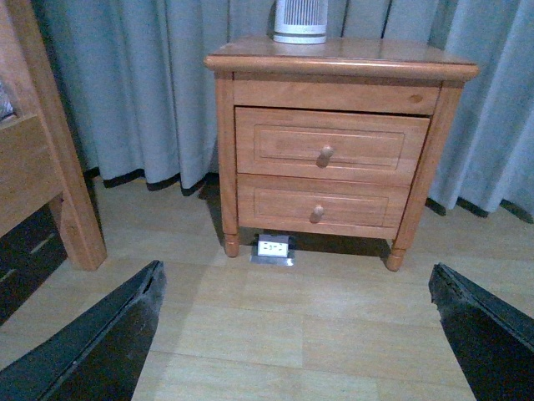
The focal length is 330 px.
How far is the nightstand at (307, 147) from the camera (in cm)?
62.6
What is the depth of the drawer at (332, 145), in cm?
63.5
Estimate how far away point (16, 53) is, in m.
0.520
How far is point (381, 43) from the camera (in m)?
0.738
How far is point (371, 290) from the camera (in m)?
0.787
